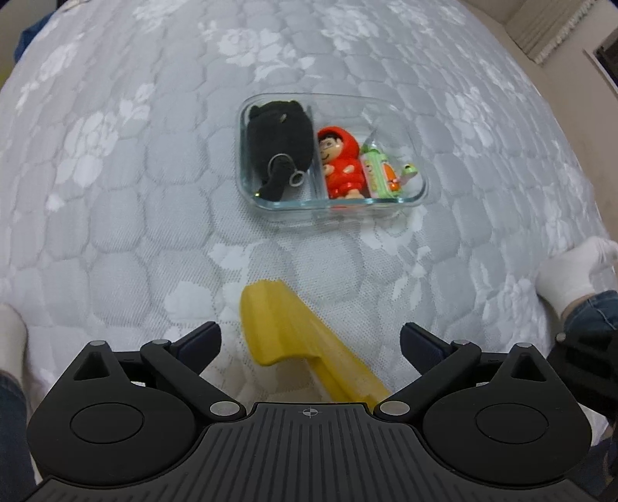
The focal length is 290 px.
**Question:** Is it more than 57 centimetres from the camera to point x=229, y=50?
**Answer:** No

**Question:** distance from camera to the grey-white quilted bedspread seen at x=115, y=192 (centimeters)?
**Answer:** 25.7

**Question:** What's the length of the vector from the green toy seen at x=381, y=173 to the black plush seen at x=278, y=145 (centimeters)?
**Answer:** 10.6

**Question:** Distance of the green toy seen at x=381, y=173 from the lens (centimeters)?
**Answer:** 27.8

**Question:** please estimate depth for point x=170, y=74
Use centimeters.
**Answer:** 31.3

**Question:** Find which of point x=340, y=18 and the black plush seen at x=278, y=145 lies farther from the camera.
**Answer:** point x=340, y=18

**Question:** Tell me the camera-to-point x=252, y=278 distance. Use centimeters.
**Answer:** 26.4

